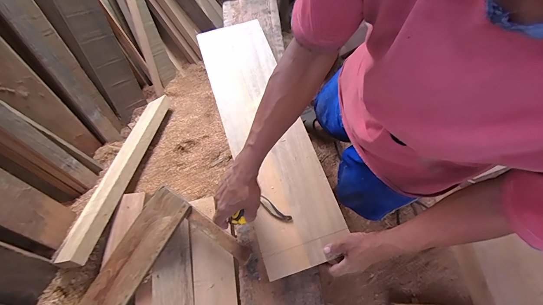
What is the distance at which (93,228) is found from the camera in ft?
2.478

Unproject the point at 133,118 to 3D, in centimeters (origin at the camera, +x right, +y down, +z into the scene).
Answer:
(-54.6, -13.6, 110.8)

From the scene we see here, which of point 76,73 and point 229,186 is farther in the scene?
point 76,73

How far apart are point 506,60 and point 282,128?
0.327 m

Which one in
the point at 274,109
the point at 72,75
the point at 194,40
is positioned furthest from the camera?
the point at 194,40

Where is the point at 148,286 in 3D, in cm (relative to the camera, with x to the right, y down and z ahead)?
(-31.5, 34.2, 71.7)

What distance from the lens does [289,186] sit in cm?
66.9

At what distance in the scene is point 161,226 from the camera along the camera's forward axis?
695 millimetres

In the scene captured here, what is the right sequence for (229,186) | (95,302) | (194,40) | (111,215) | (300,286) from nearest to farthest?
(229,186) → (300,286) → (95,302) → (111,215) → (194,40)

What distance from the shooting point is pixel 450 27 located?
0.229 metres

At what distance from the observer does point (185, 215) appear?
68.9 centimetres

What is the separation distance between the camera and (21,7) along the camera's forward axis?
2.570 feet

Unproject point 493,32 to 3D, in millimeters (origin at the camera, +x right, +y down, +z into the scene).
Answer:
(164, -89, 207)

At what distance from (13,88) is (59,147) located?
18.9cm

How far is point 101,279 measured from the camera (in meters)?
0.698

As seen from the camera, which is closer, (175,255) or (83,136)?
(175,255)

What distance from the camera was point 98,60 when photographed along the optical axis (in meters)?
0.970

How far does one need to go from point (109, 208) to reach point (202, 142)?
35.7cm

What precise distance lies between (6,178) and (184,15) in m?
0.925

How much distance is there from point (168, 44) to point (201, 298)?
103.8 cm

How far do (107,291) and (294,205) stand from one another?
19.87 inches

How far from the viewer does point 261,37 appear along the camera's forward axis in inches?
33.33

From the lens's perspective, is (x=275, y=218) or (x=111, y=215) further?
(x=111, y=215)
